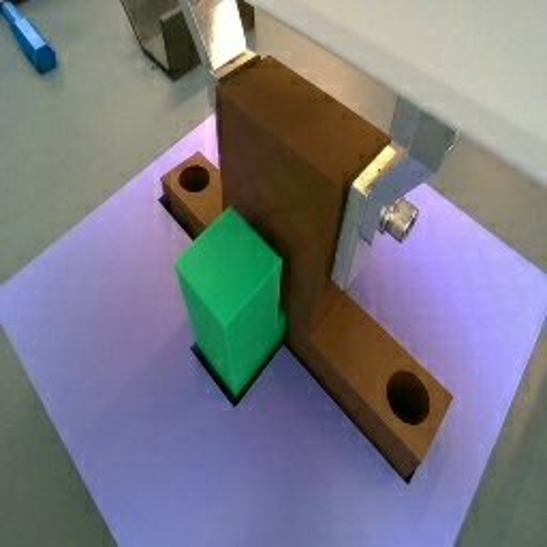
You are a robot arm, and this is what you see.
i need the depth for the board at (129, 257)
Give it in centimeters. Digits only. 19.5
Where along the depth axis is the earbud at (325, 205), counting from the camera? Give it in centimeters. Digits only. Not found
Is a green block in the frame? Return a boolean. True
